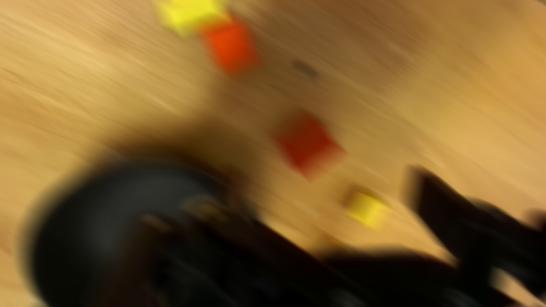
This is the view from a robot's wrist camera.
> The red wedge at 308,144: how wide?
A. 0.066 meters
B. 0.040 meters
B
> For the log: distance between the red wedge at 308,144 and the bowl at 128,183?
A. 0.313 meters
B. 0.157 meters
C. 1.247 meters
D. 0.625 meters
B
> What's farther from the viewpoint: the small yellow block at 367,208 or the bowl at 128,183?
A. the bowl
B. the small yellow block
B
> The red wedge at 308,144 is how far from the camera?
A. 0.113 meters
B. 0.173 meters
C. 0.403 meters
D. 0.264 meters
D
